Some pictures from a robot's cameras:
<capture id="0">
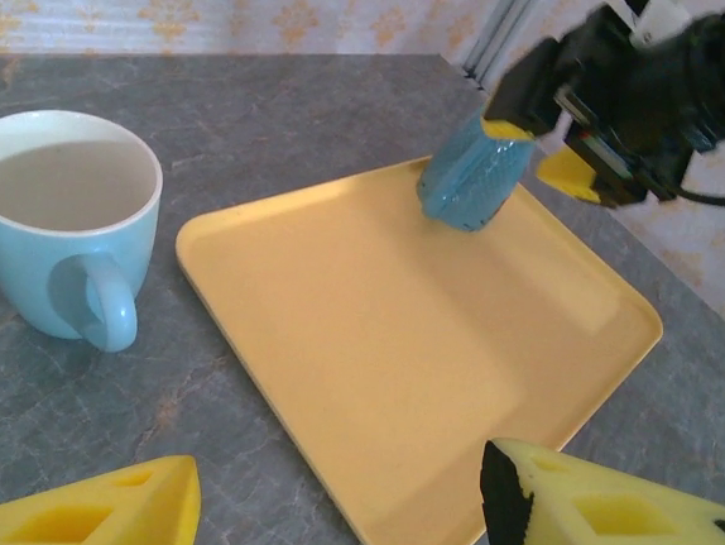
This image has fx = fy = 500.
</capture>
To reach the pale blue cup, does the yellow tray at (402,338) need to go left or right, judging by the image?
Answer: left
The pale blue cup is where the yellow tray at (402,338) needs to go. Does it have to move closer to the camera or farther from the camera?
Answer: closer
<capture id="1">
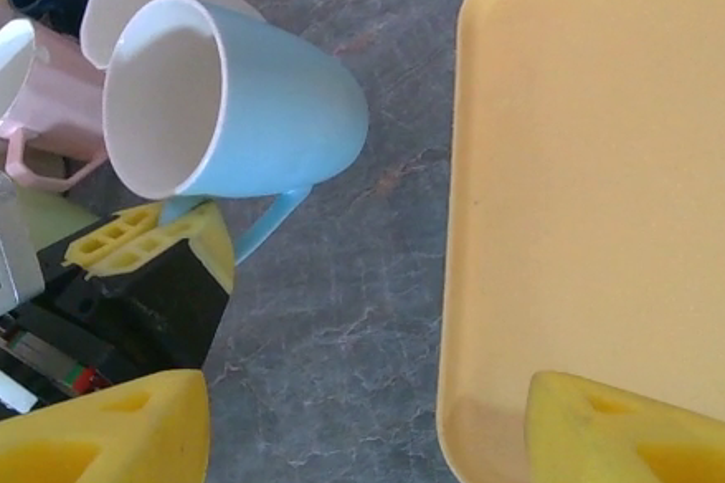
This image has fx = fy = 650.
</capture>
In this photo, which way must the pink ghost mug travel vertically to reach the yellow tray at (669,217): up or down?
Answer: down
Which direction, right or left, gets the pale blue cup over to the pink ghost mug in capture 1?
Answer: left
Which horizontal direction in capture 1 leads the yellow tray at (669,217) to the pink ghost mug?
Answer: left
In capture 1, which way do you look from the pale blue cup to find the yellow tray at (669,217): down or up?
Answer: down
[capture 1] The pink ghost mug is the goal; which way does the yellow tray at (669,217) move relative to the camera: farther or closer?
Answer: farther
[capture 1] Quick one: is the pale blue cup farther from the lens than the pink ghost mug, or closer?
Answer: closer
